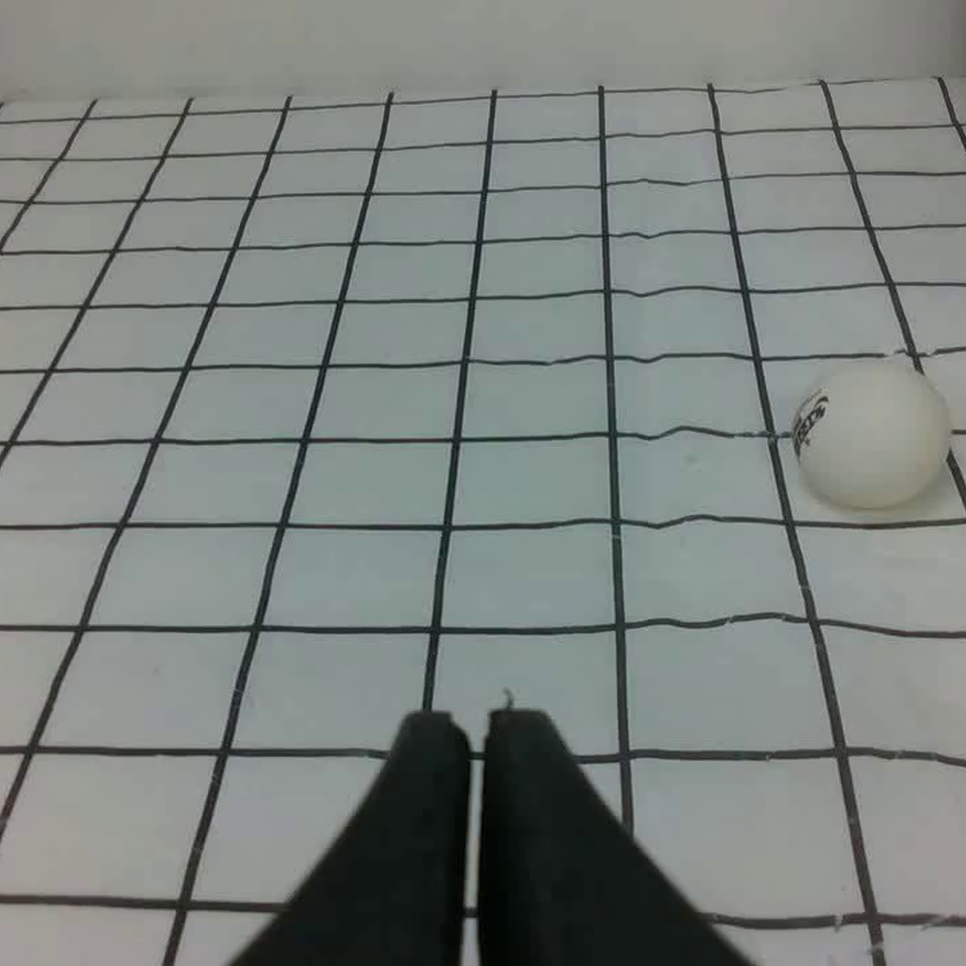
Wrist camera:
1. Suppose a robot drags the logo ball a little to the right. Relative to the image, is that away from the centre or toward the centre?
Away from the centre
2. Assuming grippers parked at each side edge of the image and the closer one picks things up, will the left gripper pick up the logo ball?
No
